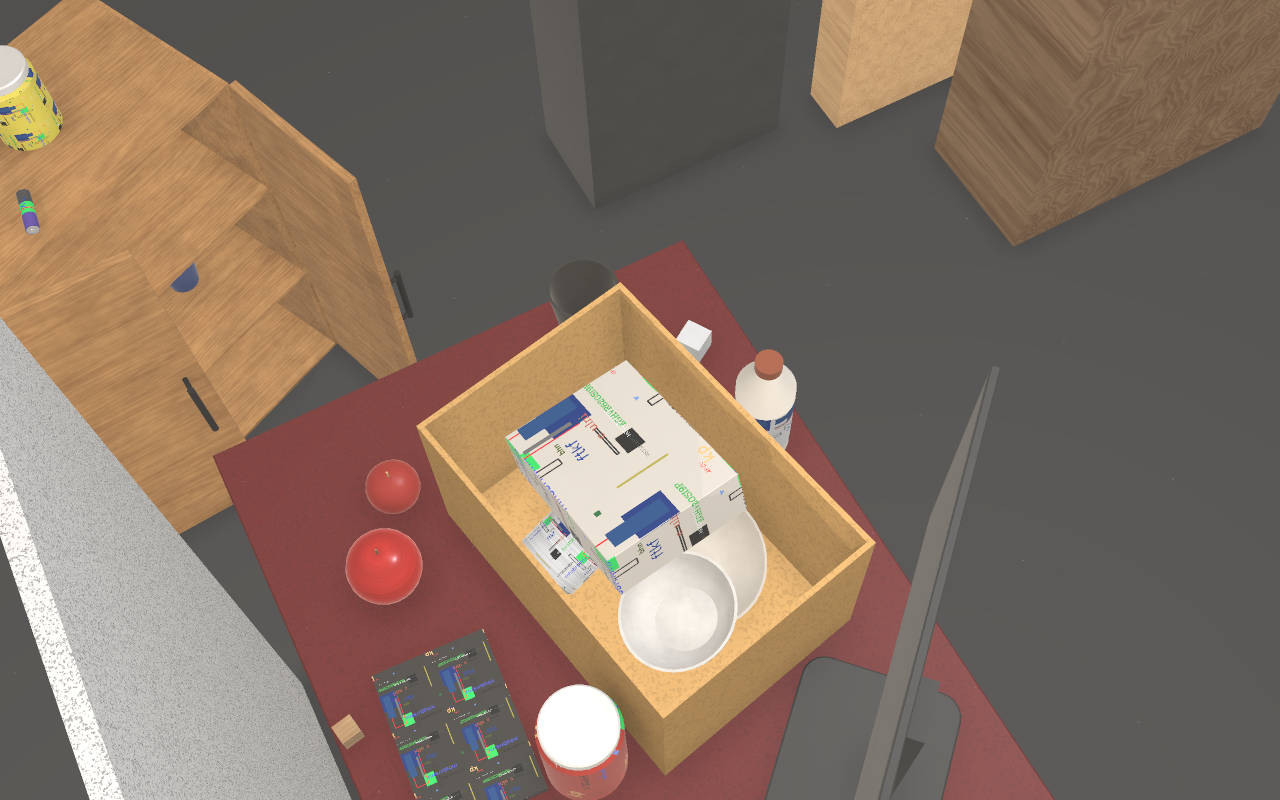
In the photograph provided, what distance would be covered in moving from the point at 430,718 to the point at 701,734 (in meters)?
0.284

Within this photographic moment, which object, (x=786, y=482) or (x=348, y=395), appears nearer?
(x=786, y=482)

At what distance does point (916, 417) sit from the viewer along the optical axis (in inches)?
99.12

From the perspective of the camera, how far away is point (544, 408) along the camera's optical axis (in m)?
1.532

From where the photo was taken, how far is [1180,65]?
2.400 m

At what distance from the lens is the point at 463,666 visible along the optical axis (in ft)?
4.853

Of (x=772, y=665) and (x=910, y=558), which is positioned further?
(x=910, y=558)

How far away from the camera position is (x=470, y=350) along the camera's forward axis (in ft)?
5.487

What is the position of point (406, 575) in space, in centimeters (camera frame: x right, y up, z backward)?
(-24.7, -18.6, -147.8)

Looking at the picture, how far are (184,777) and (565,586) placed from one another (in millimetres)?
434

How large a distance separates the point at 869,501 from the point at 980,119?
746 mm

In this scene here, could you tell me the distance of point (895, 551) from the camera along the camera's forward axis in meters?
2.398

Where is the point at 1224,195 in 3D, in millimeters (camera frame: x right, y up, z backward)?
(1142, 400, -2729)

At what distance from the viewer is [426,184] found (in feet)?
9.137

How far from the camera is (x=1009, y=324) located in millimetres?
2604

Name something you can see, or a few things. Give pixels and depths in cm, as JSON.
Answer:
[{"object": "jar", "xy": [582, 742], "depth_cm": 130.9}, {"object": "block", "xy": [348, 731], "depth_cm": 143.8}]

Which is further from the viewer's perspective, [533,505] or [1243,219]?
[1243,219]

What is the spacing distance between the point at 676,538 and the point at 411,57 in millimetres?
1891
